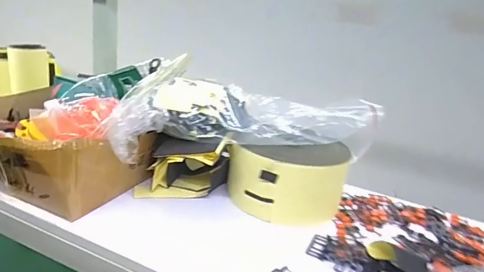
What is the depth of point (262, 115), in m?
0.548
